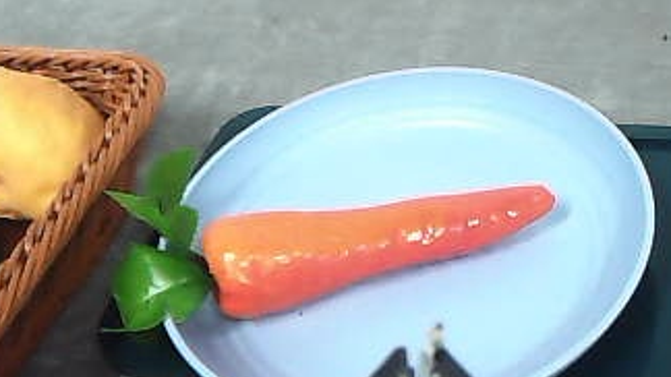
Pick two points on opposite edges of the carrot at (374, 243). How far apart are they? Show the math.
Real size ≈ 13.2 cm
Edges: (209, 271), (542, 215)
Apparent size = sqrt((542 - 209)^2 + (271 - 215)^2) = 338 px
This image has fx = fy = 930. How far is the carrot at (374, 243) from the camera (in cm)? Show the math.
Distance = focal length * real size / apparent size = 930 * 13.2 / 338 = 36.3 cm
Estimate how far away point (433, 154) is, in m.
0.42
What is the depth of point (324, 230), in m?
0.35
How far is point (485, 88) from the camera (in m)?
0.43
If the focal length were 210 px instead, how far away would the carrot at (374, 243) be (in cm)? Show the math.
Distance = focal length * real size / apparent size = 210 * 13.2 / 338 = 8.2 cm
